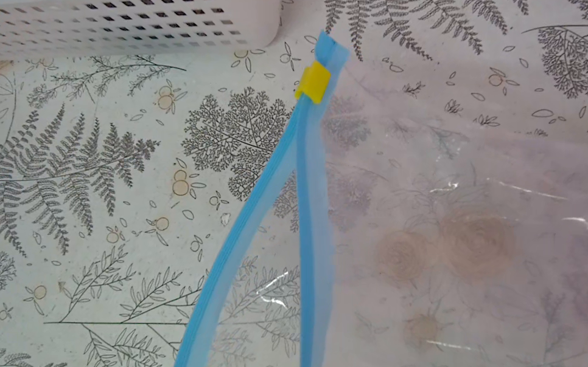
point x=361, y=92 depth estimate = 260 millimetres.
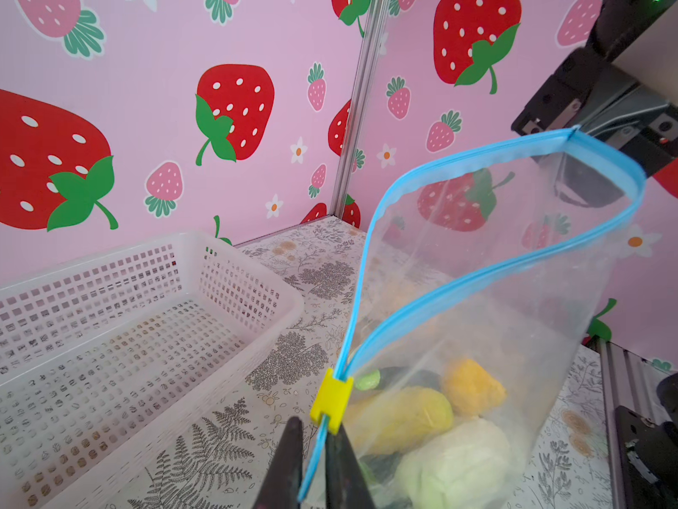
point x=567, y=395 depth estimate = 502 millimetres.
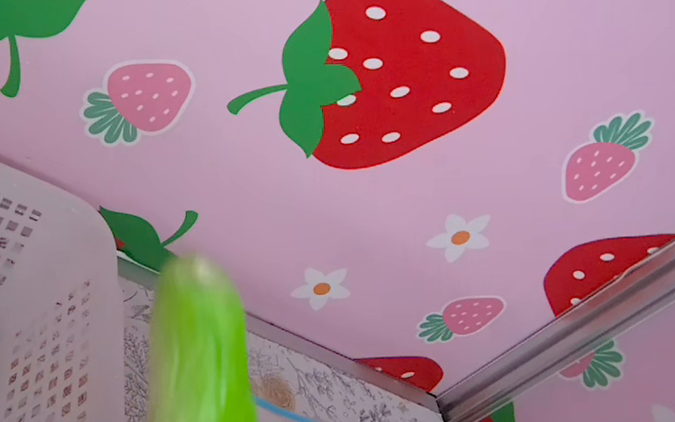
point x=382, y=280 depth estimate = 660 millimetres.
